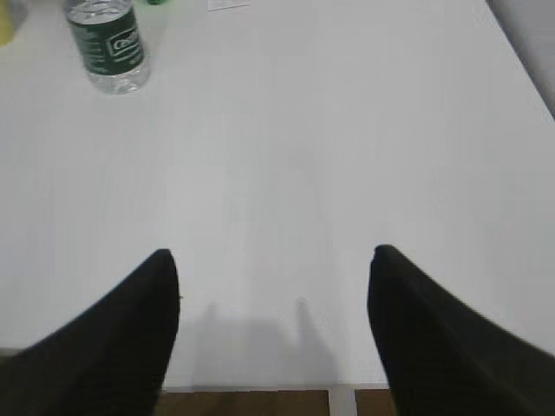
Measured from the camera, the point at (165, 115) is 374 mm away.
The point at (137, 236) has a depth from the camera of 304 mm.
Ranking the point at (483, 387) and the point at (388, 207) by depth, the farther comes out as the point at (388, 207).
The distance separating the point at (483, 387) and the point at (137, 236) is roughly 275 mm.
